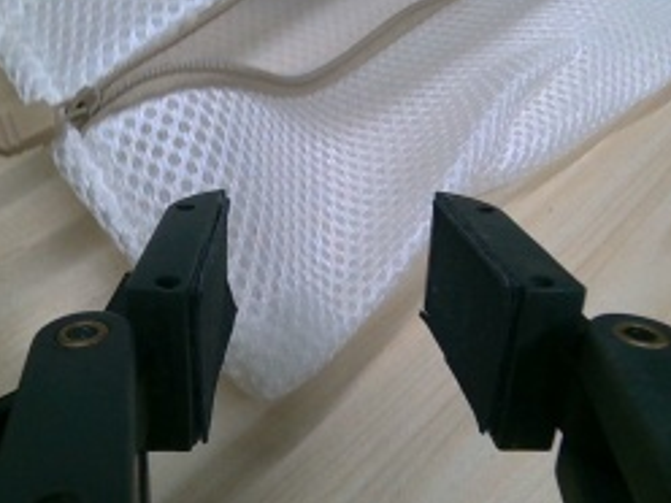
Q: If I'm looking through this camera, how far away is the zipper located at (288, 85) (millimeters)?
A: About 169 mm
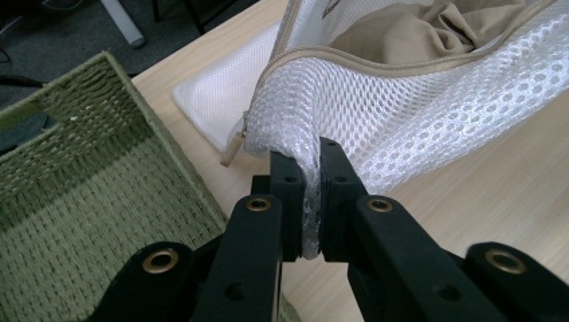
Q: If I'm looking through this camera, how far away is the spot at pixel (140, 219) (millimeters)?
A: About 350 mm
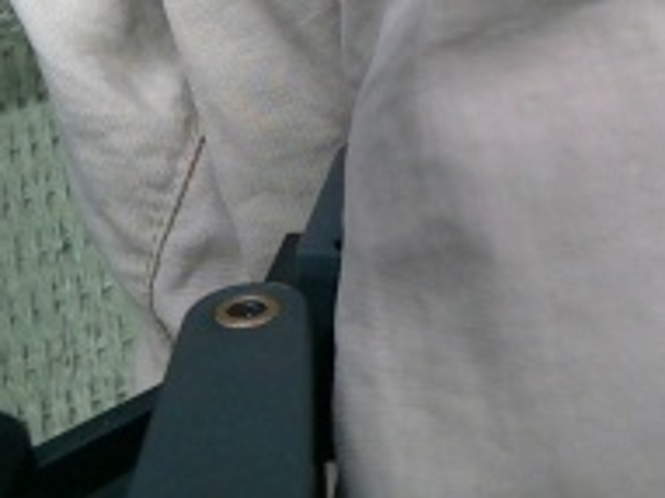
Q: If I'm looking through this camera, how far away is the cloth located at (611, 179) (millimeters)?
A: About 59 mm
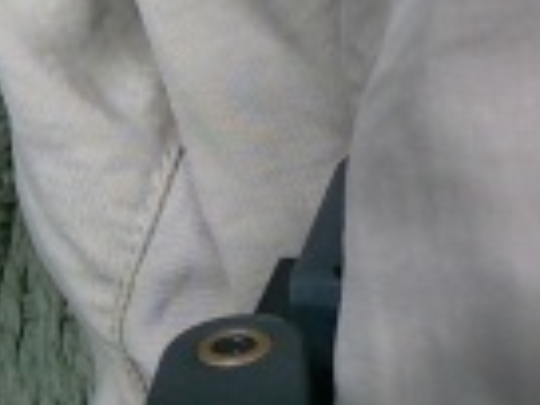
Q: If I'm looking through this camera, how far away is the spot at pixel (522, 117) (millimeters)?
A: About 65 mm
